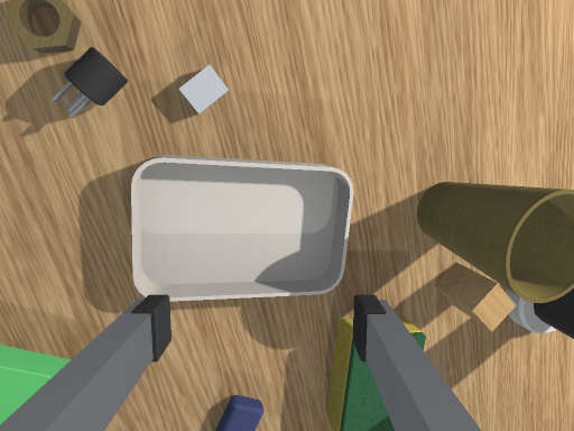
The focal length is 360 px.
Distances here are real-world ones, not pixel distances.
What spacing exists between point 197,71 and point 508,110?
27.9 centimetres

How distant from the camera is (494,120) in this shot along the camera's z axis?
32.8cm

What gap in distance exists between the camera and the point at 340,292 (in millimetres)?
329

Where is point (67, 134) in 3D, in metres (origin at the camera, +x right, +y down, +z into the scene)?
(-0.149, -0.055, 0.243)

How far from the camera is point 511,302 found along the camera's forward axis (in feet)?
1.04

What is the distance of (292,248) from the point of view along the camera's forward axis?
0.993 ft

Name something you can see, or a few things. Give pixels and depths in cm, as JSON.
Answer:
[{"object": "cup", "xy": [493, 228], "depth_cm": 23.6}, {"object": "block", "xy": [203, 89], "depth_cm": 24.5}, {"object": "plug", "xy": [241, 414], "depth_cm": 31.3}, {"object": "sponge", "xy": [358, 385], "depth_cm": 31.2}, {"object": "tray", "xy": [238, 228], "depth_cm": 28.6}, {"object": "charger", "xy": [91, 81], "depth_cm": 21.2}]

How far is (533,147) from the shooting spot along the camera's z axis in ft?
1.14

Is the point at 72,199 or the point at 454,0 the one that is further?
the point at 454,0

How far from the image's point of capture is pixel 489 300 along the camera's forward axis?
0.31 metres

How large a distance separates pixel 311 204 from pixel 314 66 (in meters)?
0.11

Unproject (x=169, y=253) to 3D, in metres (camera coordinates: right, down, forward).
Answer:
(-0.091, 0.029, 0.277)

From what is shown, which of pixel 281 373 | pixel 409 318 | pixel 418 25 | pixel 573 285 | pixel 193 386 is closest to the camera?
pixel 573 285

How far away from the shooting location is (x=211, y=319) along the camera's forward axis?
0.30 m

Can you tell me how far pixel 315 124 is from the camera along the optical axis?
0.28 meters

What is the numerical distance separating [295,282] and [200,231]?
0.09 m

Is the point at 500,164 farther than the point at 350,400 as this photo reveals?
Yes

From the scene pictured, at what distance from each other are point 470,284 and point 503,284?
91 millimetres
